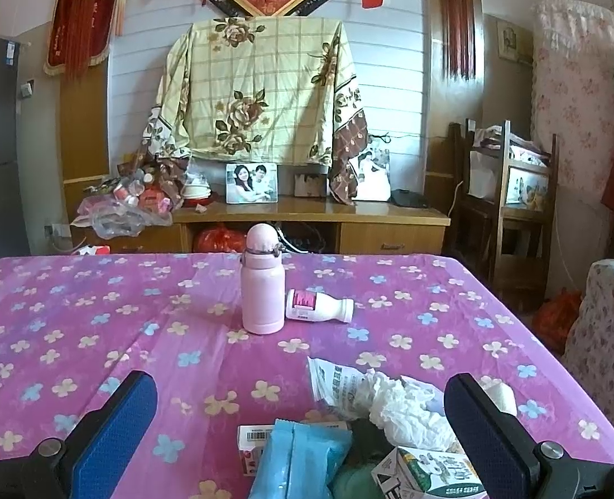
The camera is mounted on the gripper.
Question: Report the depth value at the pink thermos at (262,281). Answer in millimetres.
Answer: 482

Question: How much farther from the viewer is the white bottle at (320,306) than the blue packet at (294,488) (millimetres)?
Answer: 316

Question: Which has more distance from the camera: the green-and-white milk carton at (434,482) or the pink flowered tablecloth at (54,320)?
Answer: pink flowered tablecloth

Question: Less than 4000 mm between the lens and pixel (303,206)? Return a boolean.
Answer: True

